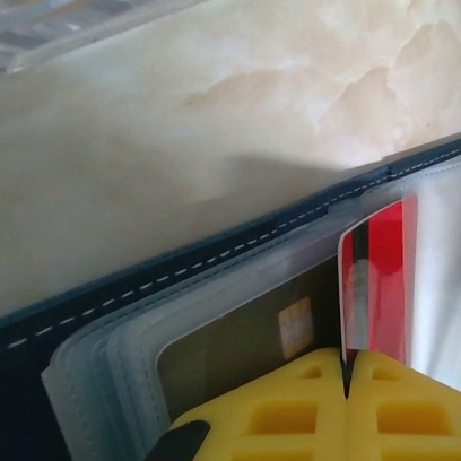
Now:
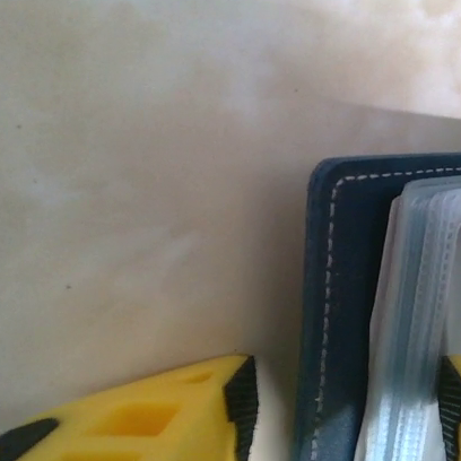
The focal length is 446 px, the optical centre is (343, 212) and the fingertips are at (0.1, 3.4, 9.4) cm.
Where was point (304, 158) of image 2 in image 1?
out of view
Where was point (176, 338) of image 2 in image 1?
out of view
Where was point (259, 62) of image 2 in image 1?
out of view
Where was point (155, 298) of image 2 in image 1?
out of view
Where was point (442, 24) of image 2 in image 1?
[39, 123]
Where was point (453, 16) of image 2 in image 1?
[56, 106]
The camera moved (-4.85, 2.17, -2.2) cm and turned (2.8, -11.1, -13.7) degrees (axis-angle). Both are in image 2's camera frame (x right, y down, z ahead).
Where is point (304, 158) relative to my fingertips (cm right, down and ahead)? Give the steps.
In image 1: out of view, so can't triangulate
Depth by eye ≈ 8.6 cm
Right of the camera = (x − centre x) × depth / focal length = (304 − 343) × 8.6 / 446 = -0.8 cm
Down from the camera = (y − centre y) × depth / focal length = (158 − 212) × 8.6 / 446 = -1.0 cm
Offset = (right, down, depth) − fingertips = (-0.8, -1.0, 8.6) − (0.1, 3.4, 9.4) = (-0.9, -4.4, -0.8) cm
Between the fingers? no
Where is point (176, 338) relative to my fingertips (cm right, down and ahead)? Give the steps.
In image 1: out of view, so can't triangulate
Depth by eye ≈ 8.2 cm
Right of the camera = (x − centre x) × depth / focal length = (176 − 343) × 8.2 / 446 = -3.1 cm
Down from the camera = (y − centre y) × depth / focal length = (338 − 212) × 8.2 / 446 = 2.3 cm
Offset = (right, down, depth) − fingertips = (-3.1, 2.3, 8.2) − (0.1, 3.4, 9.4) = (-3.2, -1.1, -1.2) cm
Between the fingers? maybe
